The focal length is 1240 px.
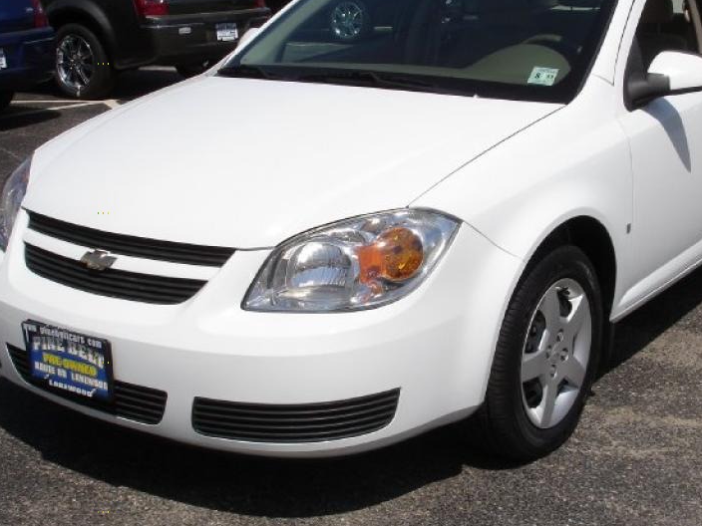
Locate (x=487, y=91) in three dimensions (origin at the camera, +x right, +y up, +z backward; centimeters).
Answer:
(46, 58, -413)

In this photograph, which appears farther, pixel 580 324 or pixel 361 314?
pixel 580 324

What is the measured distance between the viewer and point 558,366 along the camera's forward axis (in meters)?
3.83

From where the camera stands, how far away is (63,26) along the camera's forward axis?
38.1ft

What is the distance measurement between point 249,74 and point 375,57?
19.9 inches

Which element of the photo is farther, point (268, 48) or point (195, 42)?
point (195, 42)

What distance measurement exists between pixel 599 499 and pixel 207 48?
853cm

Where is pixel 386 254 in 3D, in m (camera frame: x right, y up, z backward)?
(0.09, 0.02, -3.29)

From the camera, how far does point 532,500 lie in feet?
11.8

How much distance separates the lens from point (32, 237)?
375 cm

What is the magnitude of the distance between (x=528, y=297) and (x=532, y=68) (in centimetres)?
102

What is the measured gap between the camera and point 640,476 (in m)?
3.72

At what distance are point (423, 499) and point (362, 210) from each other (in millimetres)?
898

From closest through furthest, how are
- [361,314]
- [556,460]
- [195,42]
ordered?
[361,314] < [556,460] < [195,42]

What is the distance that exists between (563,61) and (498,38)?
1.11 ft

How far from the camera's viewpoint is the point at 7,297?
366cm

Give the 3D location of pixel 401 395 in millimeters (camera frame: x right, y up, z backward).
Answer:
(135, -355, -3295)

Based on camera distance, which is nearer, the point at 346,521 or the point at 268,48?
the point at 346,521

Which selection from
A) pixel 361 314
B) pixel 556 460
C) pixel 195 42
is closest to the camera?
pixel 361 314

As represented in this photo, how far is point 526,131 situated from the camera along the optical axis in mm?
3755

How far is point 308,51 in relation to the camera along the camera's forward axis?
4811 millimetres

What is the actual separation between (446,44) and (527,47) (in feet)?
1.16

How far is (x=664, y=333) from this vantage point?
16.6 ft
